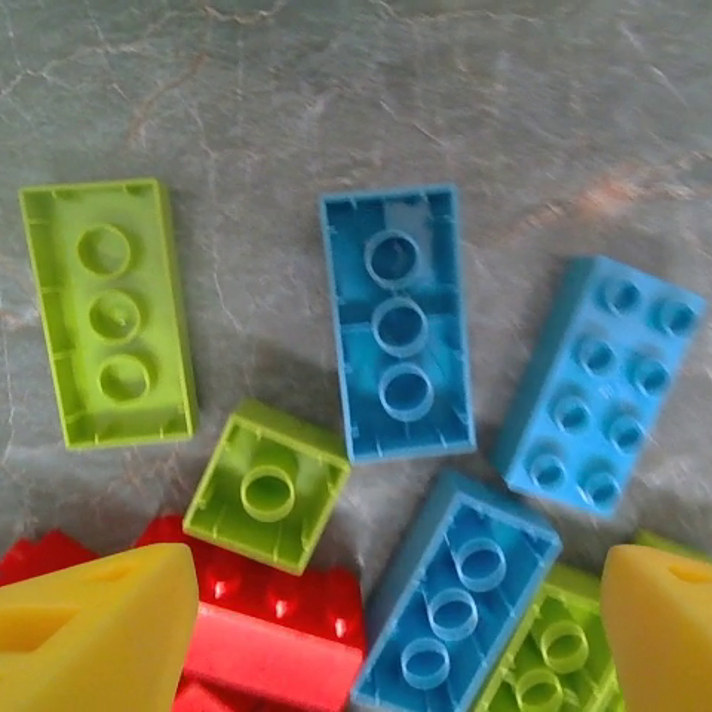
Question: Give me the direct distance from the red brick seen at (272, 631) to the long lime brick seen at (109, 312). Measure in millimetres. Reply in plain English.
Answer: The segment joining the red brick seen at (272, 631) and the long lime brick seen at (109, 312) has a length of 89 millimetres.

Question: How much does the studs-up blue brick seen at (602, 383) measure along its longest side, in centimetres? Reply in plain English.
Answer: The estimate for the length of the studs-up blue brick seen at (602, 383) is 6.4 centimetres.

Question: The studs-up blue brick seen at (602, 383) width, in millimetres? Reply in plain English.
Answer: The physical width of the studs-up blue brick seen at (602, 383) comes out to 36 millimetres.

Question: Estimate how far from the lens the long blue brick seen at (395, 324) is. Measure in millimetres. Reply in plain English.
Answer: The z-distance from the camera to the long blue brick seen at (395, 324) is 142 millimetres.

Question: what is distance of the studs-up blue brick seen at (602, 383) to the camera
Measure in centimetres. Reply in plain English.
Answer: From where the picture was taken, the studs-up blue brick seen at (602, 383) is about 15.0 centimetres away.

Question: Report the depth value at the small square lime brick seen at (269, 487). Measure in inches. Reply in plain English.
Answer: The small square lime brick seen at (269, 487) sits 5.9 inches from the camera.

